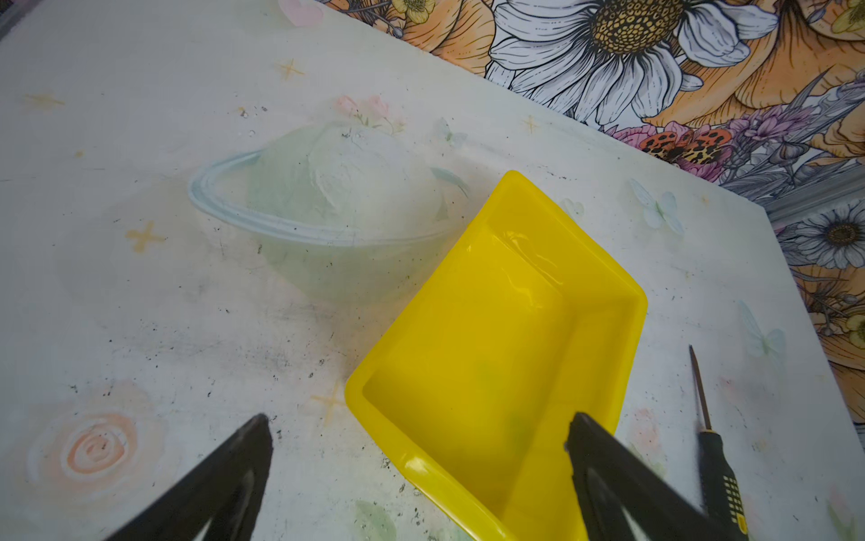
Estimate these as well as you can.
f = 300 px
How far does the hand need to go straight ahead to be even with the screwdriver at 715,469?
~5.1 in
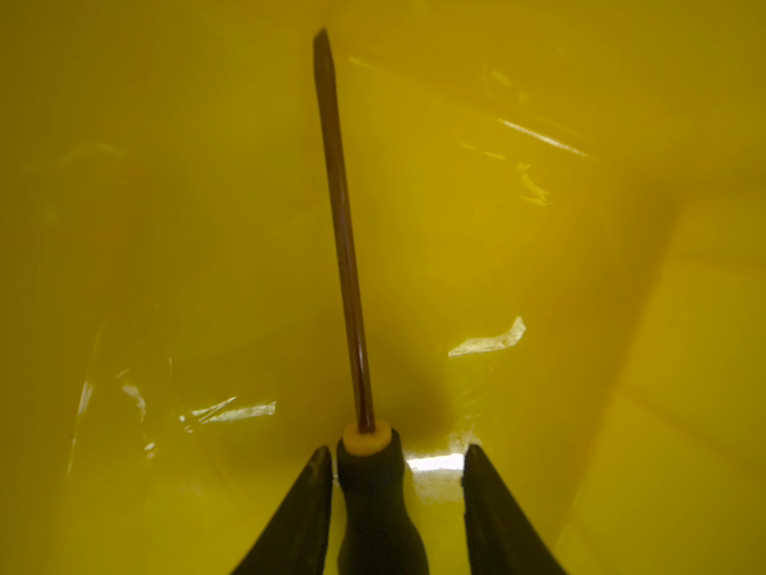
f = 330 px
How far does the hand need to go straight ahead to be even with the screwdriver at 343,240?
~0.6 in
